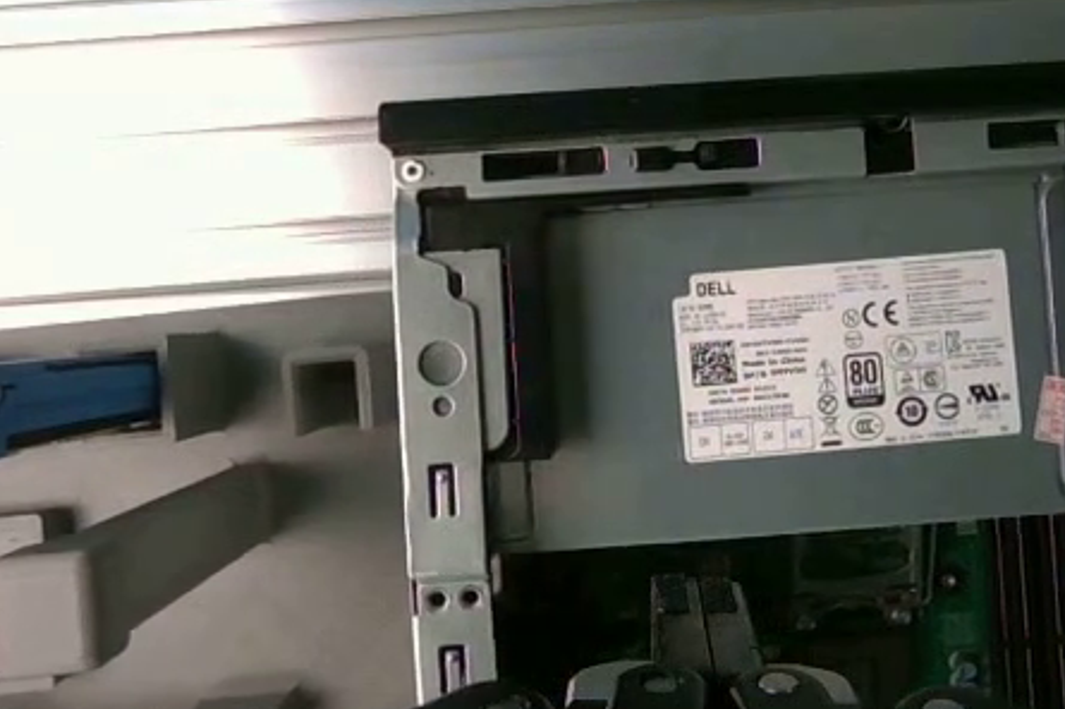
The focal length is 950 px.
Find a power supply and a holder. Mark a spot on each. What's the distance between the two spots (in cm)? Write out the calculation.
Power supply: pixel (819, 367), depth ≈ 21.6 cm
Holder: pixel (173, 535), depth ≈ 28.3 cm
Offset in the image plane ≈ 19.0 cm
Depth offset = 28.3 − 21.6 = 6.7 cm
Total distance = √(offset in the image plane² + depth offset²) = √(19.0² + 6.7²) = 20.1 cm
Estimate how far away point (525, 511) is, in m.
0.213
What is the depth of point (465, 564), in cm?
19.9
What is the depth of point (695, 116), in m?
0.207
